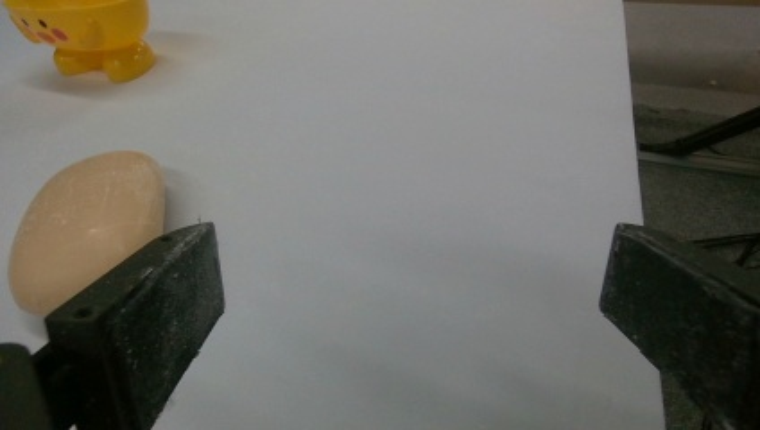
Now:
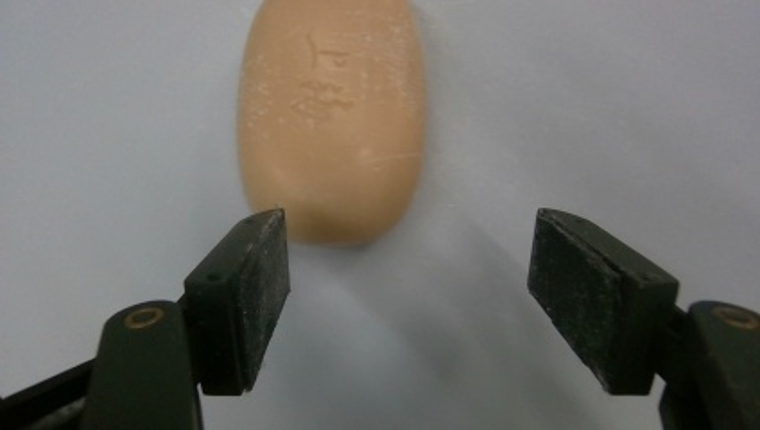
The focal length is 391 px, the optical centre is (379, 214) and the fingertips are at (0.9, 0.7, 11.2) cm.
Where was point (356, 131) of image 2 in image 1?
[98, 216]
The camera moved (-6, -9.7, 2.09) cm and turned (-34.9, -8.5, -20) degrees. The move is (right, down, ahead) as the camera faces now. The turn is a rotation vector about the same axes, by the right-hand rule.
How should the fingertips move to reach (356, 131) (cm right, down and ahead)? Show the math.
Same point in image 1: (98, 216)
Lens distortion: small
With the camera's turn undone = (98, 216) rotated by (34.9, 8.5, 20) degrees = (177, -154)
Disparity in y = -154 − 131 = -285 px
Pixels from centre = -154 − 214 = -368 px
Depth = (focal length × move down − pixels from centre × move ahead) ÷ disparity = (391 × (-9.7) − (-368) × 2.09) ÷ (-285) = (-3792.7 − (-769.12)) ÷ (-285) = -3023.58 ÷ (-285) = 10.6 cm
Right of the camera = (x − centre x) × depth ÷ focal length = (356 − 379) × 10.6 ÷ 391 = -0.6 cm
Down from the camera = (y − centre y) × depth ÷ focal length = (131 − 214) × 10.6 ÷ 391 = -2.3 cm
Offset = (right, down, depth) − fingertips = (-0.6, -2.3, 10.6) − (0.9, 0.7, 11.2) = (-1.5, -3.0, -0.6) cm
If I closed now, would that point be between the fingertips? no
